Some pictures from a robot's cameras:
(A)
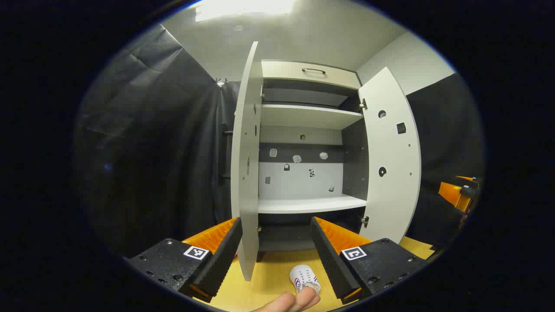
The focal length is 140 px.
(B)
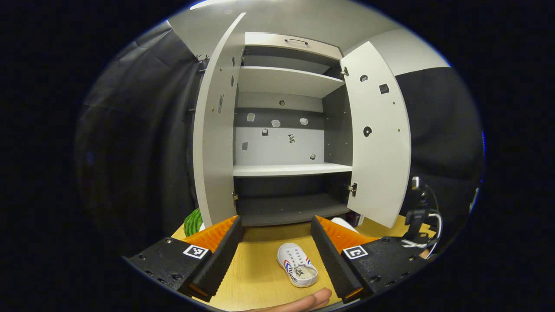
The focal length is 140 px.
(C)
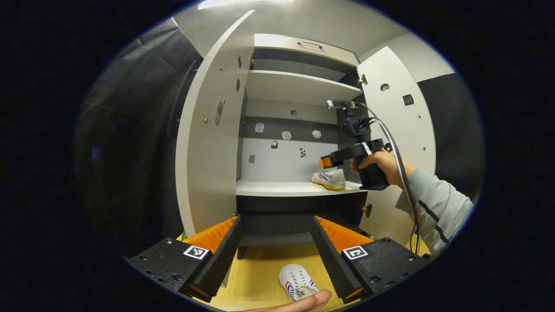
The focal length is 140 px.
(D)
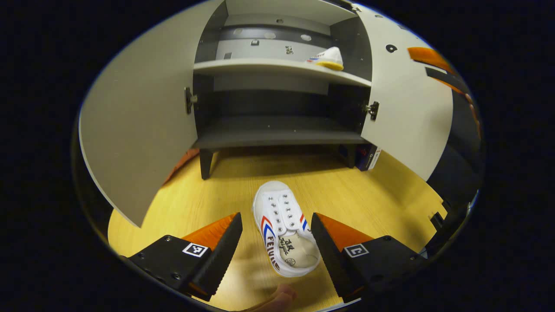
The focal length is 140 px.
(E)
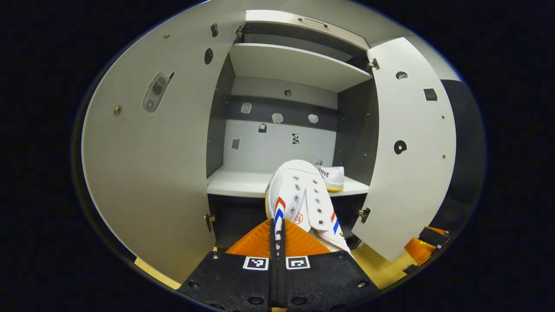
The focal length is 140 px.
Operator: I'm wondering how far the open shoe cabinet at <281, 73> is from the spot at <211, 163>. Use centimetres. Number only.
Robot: 45.4
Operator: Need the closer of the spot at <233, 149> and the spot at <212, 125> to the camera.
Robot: spot at <212, 125>
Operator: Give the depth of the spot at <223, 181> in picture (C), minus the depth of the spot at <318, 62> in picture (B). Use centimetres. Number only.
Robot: -30.6
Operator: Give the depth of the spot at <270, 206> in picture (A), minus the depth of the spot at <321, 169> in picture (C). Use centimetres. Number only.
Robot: -15.5
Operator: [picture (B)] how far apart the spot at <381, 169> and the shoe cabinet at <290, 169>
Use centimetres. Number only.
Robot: 29.8
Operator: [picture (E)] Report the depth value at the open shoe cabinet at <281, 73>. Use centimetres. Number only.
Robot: 45.5
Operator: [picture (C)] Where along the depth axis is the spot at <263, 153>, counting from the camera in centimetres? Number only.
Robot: 63.0
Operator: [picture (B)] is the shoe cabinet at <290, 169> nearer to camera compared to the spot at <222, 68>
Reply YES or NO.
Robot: NO
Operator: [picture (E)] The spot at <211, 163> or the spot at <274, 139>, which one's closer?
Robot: spot at <211, 163>
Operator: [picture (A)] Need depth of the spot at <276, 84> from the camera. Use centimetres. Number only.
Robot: 58.7
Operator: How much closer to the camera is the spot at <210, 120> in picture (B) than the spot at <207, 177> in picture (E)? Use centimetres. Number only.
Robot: 15.7
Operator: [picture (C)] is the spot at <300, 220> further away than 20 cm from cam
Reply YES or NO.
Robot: YES
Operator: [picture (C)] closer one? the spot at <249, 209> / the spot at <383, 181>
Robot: spot at <383, 181>
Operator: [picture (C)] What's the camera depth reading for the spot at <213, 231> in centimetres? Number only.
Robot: 10.2
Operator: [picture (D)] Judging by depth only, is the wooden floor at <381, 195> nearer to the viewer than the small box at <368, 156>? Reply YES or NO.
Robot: YES
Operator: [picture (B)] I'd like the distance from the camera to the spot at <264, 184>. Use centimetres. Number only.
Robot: 65.4
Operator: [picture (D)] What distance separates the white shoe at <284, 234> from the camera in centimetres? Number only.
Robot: 17.0
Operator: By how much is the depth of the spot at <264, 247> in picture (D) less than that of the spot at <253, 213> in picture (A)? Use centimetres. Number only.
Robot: 15.5
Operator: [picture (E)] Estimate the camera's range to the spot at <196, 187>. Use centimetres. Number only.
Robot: 21.9
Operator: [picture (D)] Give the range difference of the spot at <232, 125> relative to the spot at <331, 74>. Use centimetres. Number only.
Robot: 11.5
